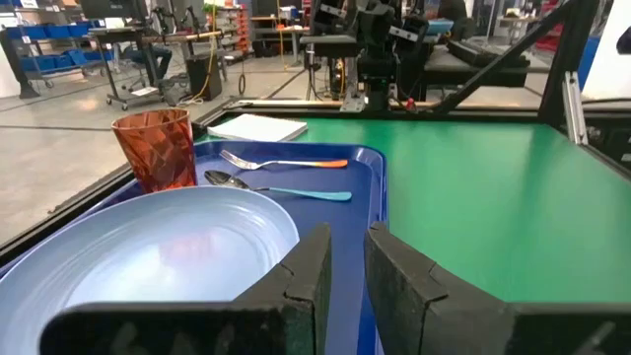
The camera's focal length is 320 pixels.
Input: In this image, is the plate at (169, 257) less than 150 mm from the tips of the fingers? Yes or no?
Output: No.
